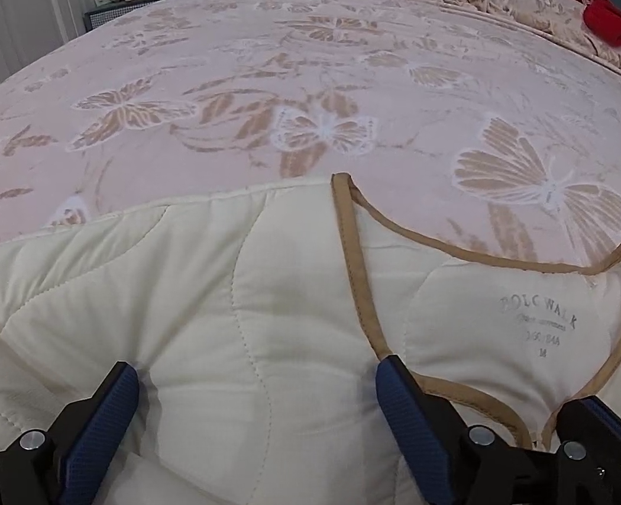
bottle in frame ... no
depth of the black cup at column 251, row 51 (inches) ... no black cup visible
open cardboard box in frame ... no
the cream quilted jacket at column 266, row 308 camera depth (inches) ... 5.0
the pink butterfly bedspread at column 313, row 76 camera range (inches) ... 10.9
